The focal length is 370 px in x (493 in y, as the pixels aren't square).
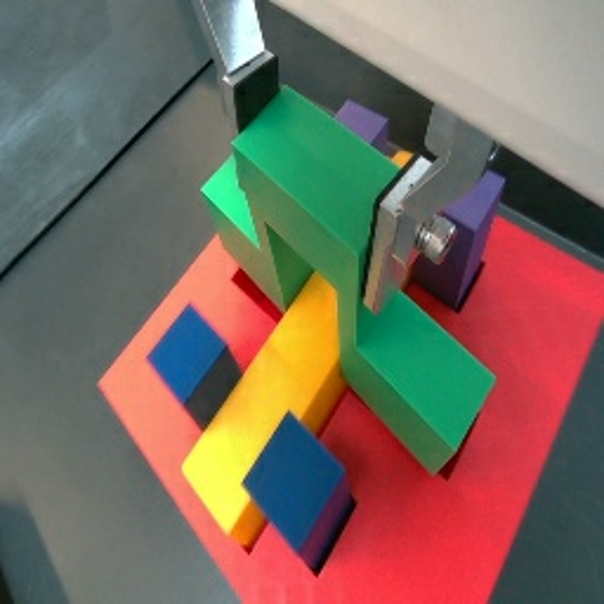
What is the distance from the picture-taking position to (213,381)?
17.9 cm

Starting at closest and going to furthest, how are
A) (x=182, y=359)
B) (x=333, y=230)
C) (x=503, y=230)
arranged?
(x=333, y=230)
(x=182, y=359)
(x=503, y=230)

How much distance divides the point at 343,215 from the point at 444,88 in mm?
59

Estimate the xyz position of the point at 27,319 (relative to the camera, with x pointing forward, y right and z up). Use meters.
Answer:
(0.351, -0.258, -0.013)

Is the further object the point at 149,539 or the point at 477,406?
the point at 149,539

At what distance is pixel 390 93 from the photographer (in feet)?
1.122

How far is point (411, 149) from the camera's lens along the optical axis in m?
0.355

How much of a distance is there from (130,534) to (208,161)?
273 millimetres

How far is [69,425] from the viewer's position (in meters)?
0.297

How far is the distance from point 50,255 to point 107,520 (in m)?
0.227

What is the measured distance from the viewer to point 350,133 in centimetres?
14.2

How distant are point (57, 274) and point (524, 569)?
42.5cm

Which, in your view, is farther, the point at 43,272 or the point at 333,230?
the point at 43,272

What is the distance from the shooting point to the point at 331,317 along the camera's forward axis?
7.92 inches

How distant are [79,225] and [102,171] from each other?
0.203ft

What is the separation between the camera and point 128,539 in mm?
253

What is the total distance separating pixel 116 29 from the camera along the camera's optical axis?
421 millimetres

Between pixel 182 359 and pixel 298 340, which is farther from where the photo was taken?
pixel 298 340

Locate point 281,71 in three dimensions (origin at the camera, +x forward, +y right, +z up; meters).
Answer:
(0.425, -0.016, 0.200)

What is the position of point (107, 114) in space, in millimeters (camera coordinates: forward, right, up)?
(416, -214, 160)

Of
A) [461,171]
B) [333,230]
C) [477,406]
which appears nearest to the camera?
[461,171]

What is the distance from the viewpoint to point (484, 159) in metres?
0.087

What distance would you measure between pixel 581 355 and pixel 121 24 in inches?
19.57
